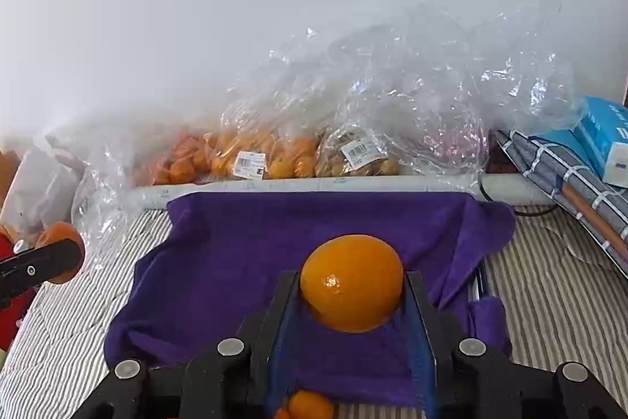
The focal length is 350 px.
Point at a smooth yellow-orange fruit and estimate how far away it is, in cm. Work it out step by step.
Pixel: (352, 278)
Endpoints: (300, 283), (402, 283)
Apparent size = 402 - 300 = 102 px
Physical size ~ 3.3 cm
Depth = focal length * physical size / apparent size = 350 * 3.3 / 102 = 11.3 cm
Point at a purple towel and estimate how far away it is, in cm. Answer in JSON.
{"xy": [223, 255], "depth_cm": 36.8}
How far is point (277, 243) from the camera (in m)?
0.373
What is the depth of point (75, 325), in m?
0.304
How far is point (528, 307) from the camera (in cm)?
27.6
